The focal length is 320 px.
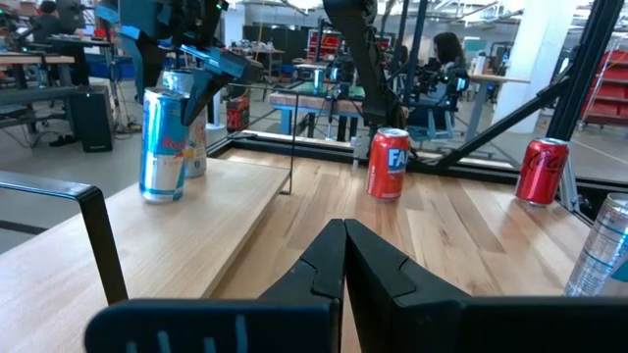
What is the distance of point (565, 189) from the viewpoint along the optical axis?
2.085 feet

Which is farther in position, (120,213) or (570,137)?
(570,137)

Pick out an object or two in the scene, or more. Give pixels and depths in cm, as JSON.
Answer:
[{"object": "shelf board", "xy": [196, 216], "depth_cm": 38.7}]

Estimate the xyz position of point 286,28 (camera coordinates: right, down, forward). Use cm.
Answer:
(-39.6, -198.6, 416.3)

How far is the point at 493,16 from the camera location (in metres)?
3.974

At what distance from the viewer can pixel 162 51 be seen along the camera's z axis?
14.56 inches

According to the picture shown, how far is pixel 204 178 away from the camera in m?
0.490

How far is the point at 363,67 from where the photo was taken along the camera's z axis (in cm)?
60.1

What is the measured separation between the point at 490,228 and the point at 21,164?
12.183ft

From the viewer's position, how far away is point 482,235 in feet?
1.616

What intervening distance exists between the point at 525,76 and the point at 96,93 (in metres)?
4.798

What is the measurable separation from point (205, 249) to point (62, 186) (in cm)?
20.0

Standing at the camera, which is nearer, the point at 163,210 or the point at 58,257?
the point at 58,257

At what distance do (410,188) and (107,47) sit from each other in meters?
4.387

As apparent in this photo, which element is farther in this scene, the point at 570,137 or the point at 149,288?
the point at 570,137

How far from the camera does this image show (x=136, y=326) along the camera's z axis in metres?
0.036

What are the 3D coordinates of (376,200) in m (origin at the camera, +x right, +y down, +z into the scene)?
(0.110, 0.038, 0.582)

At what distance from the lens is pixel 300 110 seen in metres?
1.923
